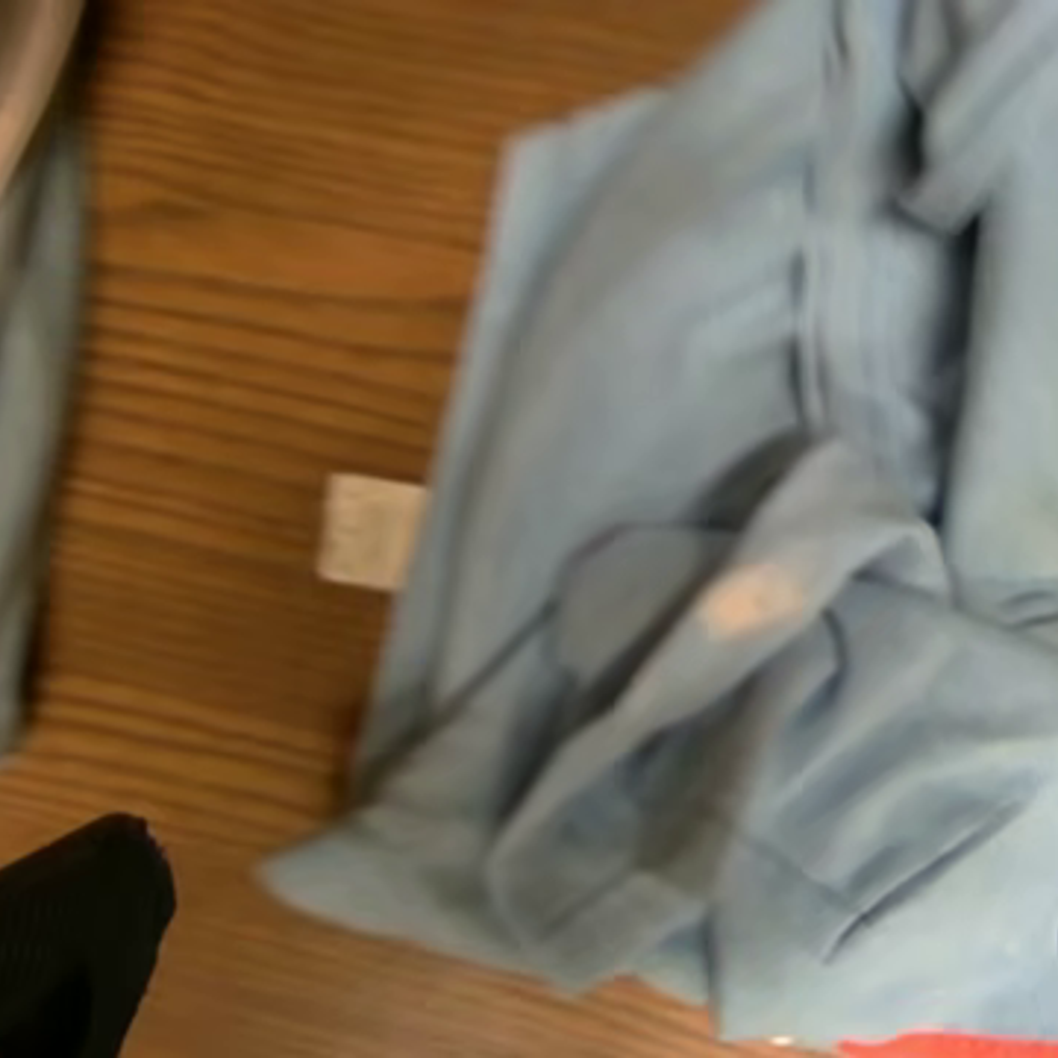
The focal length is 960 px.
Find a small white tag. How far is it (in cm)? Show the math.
Position in the image: (368, 518)
Opposite edges: (360, 587), (378, 480)
Span in pixels = √((378 − 360)² + (587 − 480)²) = 109 px
Actual span ≈ 2.7 cm
Depth = focal length × actual span / span in pixels = 960 × 2.7 / 109 = 23.8 cm
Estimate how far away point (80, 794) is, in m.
0.25
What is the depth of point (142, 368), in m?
0.23
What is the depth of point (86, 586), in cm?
24.1
